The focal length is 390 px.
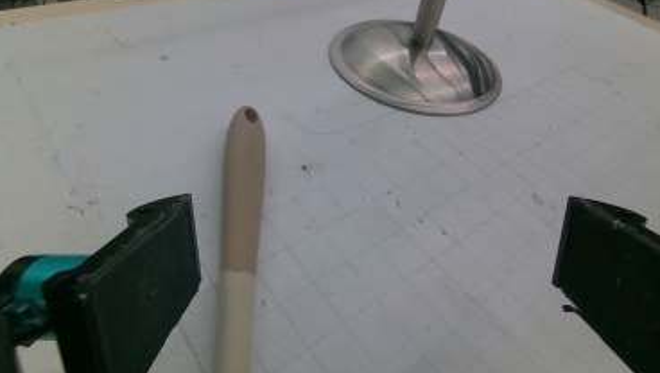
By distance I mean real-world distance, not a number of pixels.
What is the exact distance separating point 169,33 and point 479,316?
313 mm

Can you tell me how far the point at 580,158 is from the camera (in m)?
0.272

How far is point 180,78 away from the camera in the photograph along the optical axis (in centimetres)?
28.4

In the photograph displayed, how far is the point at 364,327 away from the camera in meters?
0.173

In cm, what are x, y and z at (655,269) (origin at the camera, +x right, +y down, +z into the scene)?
(5.7, 1.5, 6.6)

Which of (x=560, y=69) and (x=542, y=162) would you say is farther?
(x=560, y=69)

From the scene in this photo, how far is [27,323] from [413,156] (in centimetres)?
22.2

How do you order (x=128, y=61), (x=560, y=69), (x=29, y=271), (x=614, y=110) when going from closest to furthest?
(x=29, y=271) → (x=128, y=61) → (x=614, y=110) → (x=560, y=69)

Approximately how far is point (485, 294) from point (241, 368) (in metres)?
0.119

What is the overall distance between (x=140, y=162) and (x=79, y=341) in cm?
18.6

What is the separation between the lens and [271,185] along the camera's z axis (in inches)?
8.81

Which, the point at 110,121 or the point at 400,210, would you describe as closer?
the point at 400,210

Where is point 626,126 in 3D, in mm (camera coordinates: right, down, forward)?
(240, -48, 308)

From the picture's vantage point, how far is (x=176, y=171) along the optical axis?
224mm

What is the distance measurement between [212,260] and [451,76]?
0.785ft

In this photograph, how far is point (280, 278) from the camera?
0.185 meters

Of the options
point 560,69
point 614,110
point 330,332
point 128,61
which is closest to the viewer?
point 330,332

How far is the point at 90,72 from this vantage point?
0.278m

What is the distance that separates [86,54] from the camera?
0.291m

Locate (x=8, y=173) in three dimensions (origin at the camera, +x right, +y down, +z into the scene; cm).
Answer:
(-17.2, -0.7, 21.0)

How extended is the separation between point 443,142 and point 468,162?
0.023 m

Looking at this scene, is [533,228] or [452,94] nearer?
[533,228]

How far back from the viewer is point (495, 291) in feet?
0.630
